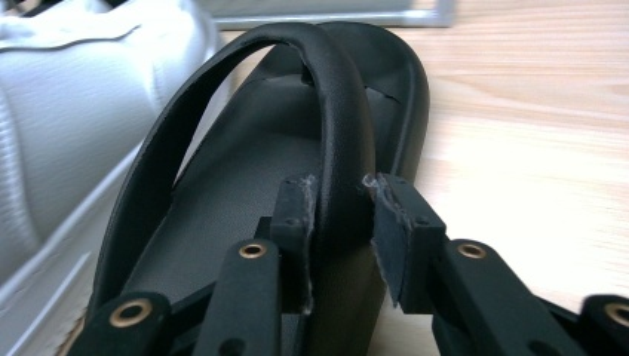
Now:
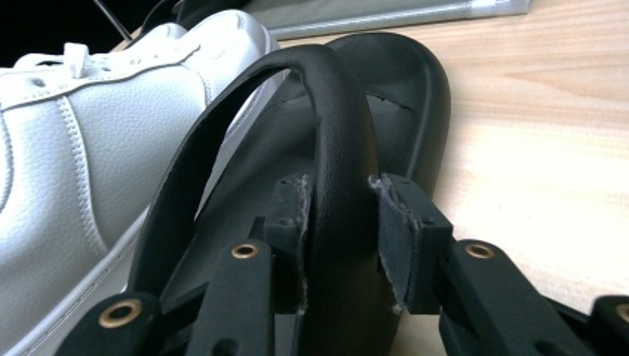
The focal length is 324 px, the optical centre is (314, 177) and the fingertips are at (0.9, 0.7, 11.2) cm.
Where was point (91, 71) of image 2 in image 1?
[12, 34]
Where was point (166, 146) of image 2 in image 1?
[114, 126]
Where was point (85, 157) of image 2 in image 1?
[13, 134]
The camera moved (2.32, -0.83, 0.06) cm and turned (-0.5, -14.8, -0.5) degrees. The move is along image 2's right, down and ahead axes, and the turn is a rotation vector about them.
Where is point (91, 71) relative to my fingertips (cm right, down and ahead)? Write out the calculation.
In image 1: (12, 34)
Lens distortion: small
With the camera's turn undone = (12, 34) rotated by (0.5, 14.8, 0.5) degrees = (141, 53)
Parallax in x = 141 − 91 = 50 px
Pixels from centre = 141 − 314 = -173 px
Depth = (focal length × move right − pixels from centre × move ahead) ÷ parallax = (324 × 2.32 − (-173) × 0.06) ÷ 50 = (751.68 − (-10.38)) ÷ 50 = 762.06 ÷ 50 = 15.2 cm
Right of the camera = (x − centre x) × depth ÷ focal length = (91 − 314) × 15.2 ÷ 324 = -10.5 cm
Down from the camera = (y − centre y) × depth ÷ focal length = (71 − 177) × 15.2 ÷ 324 = -5.0 cm
Offset = (right, down, depth) − fingertips = (-10.5, -5.0, 15.2) − (0.9, 0.7, 11.2) = (-11.4, -5.7, 4.0) cm
Between the fingers? no
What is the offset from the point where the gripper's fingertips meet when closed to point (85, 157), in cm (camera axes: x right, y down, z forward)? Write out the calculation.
In image 1: (13, 134)
Lens distortion: small
With the camera's turn undone = (13, 134) rotated by (0.5, 14.8, 0.5) degrees = (141, 137)
Parallax in x = 141 − 85 = 56 px
Pixels from centre = 141 − 314 = -173 px
Depth = (focal length × move right − pixels from centre × move ahead) ÷ parallax = (324 × 2.32 − (-173) × 0.06) ÷ 56 = (751.68 − (-10.38)) ÷ 56 = 762.06 ÷ 56 = 13.6 cm
Right of the camera = (x − centre x) × depth ÷ focal length = (85 − 314) × 13.6 ÷ 324 = -9.6 cm
Down from the camera = (y − centre y) × depth ÷ focal length = (157 − 177) × 13.6 ÷ 324 = -0.8 cm
Offset = (right, down, depth) − fingertips = (-9.6, -0.8, 13.6) − (0.9, 0.7, 11.2) = (-10.5, -1.5, 2.4) cm
Between the fingers? no
